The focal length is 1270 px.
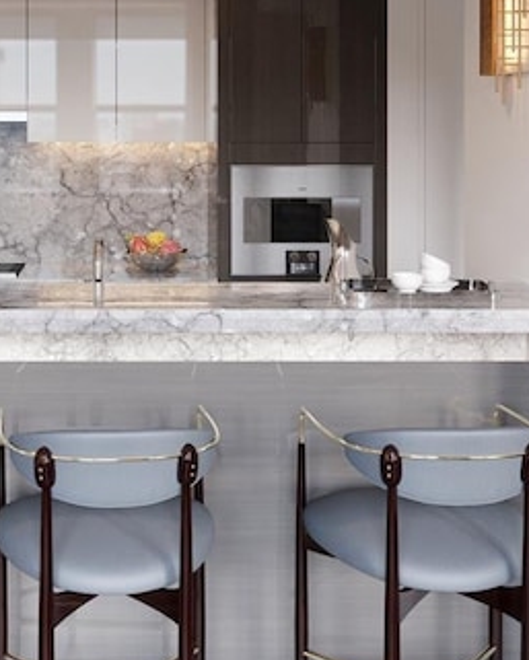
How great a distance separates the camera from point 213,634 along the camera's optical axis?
3297mm

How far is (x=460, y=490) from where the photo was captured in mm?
2738

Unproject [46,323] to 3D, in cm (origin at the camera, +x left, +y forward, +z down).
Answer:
(49, 286, -1)

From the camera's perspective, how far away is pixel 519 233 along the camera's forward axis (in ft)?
11.5

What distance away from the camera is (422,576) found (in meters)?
2.77

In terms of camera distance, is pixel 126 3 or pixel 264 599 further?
pixel 126 3

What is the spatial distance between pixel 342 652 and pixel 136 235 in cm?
263

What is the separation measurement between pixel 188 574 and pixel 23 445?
424 mm

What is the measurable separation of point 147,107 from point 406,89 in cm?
108

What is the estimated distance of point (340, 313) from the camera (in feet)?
9.70

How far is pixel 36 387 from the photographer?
314 centimetres

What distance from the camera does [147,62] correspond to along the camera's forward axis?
5285mm

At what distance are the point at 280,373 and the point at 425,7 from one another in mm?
2531

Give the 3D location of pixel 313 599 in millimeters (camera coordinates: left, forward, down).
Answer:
(-116, 3341, 665)

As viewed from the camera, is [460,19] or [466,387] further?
[460,19]

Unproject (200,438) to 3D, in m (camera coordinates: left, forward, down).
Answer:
(0.14, 2.73, 0.23)

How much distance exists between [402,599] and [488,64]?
145 centimetres

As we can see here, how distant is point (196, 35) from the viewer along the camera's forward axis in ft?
17.3

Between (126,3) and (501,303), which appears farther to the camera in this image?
(126,3)

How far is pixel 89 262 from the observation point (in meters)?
5.63

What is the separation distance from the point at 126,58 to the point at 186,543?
3.09 m
